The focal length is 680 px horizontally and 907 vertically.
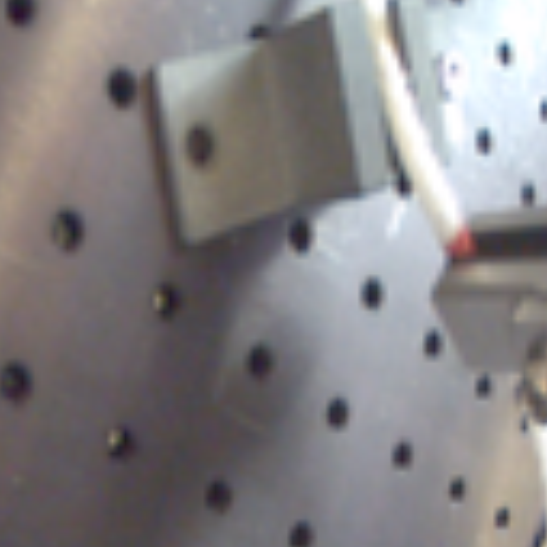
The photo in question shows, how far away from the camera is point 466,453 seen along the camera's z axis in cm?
18.6

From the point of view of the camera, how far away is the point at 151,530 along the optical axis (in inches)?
5.34

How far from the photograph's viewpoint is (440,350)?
181 mm

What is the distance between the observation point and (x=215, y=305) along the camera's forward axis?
0.471ft

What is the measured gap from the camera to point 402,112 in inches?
5.24

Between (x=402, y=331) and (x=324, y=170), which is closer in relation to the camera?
(x=324, y=170)

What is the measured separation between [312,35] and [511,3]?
97mm

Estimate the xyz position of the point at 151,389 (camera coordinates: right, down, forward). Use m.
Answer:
(-0.025, 0.018, 0.136)

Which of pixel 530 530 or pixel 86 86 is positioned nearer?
pixel 86 86

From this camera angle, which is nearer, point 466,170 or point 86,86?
point 86,86

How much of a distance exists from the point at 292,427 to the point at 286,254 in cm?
3.0

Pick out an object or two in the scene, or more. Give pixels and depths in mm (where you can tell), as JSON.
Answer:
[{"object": "clip", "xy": [267, 138], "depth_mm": 145}, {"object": "cable", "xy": [395, 80]}]

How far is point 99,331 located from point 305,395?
51mm

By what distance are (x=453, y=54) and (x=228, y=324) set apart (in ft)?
0.268

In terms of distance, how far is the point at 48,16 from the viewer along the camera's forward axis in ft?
0.402

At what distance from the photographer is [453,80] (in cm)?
17.3

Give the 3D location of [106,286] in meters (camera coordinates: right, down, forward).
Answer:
(-0.033, 0.002, 0.130)

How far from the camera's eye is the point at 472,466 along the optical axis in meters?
0.187
